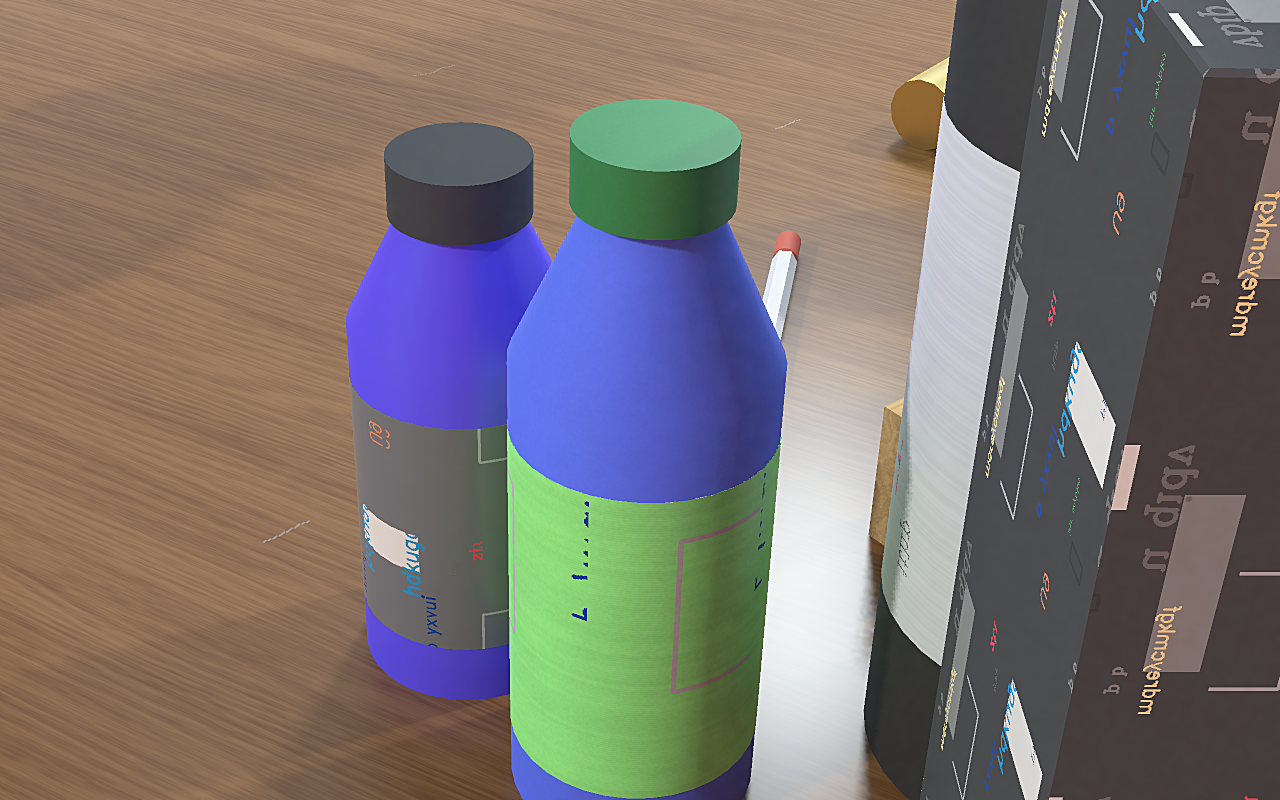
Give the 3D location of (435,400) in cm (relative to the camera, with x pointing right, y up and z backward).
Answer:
(-4.2, 0.0, -36.5)

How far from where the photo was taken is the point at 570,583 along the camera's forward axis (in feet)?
1.112

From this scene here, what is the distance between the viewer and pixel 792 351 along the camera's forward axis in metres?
0.542

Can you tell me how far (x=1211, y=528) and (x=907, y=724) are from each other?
151 millimetres

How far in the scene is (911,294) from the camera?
574mm

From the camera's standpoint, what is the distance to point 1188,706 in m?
0.256

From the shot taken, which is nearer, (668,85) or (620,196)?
(620,196)

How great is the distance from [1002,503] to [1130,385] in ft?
0.224

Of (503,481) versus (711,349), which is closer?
(711,349)

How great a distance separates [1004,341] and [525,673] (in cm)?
12.6

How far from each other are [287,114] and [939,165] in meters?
0.398

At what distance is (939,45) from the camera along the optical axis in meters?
0.753

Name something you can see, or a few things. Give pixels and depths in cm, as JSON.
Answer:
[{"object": "bottle", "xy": [642, 473], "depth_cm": 32.1}]

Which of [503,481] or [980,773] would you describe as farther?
[503,481]

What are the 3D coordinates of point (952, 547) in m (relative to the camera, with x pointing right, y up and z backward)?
(0.061, -0.029, -0.349)

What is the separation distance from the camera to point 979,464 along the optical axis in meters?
0.311

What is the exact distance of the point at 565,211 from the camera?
0.615 metres

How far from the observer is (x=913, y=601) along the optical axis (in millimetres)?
366
